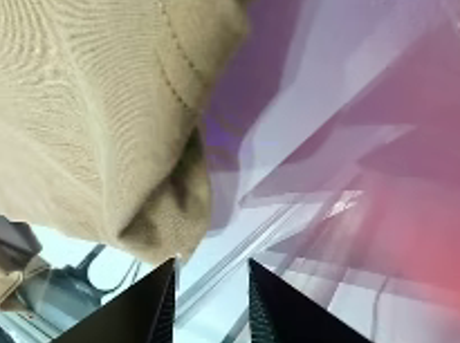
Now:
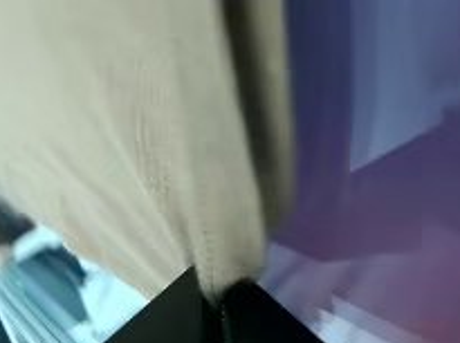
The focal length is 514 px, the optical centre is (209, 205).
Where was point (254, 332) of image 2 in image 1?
on the gripper
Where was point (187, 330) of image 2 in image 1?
on the gripper
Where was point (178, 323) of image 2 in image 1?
on the gripper
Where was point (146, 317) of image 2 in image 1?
on the gripper
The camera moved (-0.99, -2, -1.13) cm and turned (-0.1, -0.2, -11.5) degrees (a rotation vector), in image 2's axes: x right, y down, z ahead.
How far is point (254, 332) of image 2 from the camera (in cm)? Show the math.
Same point in image 1: it moves with the camera, so can't triangulate
Depth by eye ≈ 11.4 cm
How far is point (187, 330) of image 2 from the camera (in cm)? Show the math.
Same point in image 1: it moves with the camera, so can't triangulate
Depth by eye ≈ 11.5 cm
